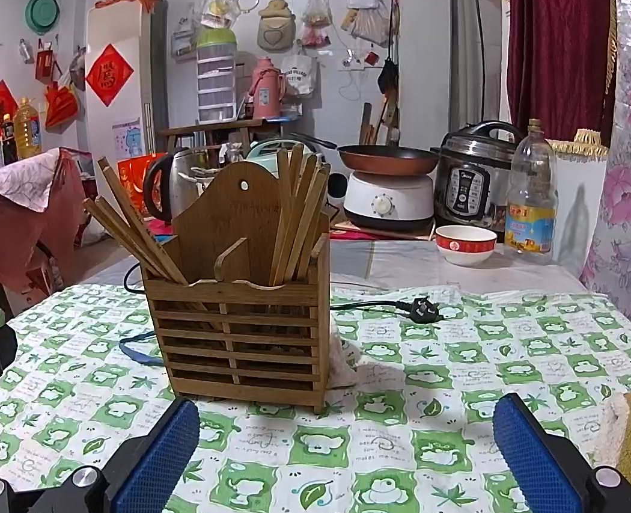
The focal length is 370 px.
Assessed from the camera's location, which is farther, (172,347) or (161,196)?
(161,196)

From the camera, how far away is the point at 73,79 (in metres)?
2.236

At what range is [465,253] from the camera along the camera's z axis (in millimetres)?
629

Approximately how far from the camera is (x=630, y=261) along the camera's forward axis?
46.1 cm

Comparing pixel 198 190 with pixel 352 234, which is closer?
pixel 352 234

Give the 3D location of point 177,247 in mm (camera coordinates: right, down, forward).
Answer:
(-124, -10, 318)

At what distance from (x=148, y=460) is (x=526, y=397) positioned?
12.47 inches

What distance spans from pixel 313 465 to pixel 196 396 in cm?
13.9

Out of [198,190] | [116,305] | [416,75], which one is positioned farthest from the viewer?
[416,75]

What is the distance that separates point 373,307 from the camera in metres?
0.477

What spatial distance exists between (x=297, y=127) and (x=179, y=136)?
0.779 metres

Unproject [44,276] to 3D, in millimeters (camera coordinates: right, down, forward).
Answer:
(-1489, 61, 1623)

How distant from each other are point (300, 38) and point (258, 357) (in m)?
2.405

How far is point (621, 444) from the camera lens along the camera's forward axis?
169 millimetres

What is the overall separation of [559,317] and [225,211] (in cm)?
43.1

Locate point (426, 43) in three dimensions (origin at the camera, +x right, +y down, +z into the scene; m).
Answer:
(0.634, -1.306, 1.899)

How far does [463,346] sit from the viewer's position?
0.375 metres

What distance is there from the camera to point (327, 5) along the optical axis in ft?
6.649

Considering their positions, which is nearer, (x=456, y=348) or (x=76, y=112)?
(x=456, y=348)

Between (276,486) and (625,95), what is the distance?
28.44 inches

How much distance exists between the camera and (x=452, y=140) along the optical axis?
0.868 metres

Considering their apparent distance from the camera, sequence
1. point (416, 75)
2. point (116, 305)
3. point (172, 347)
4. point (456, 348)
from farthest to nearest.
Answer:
point (416, 75), point (116, 305), point (456, 348), point (172, 347)

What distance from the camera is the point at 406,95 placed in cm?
205.2
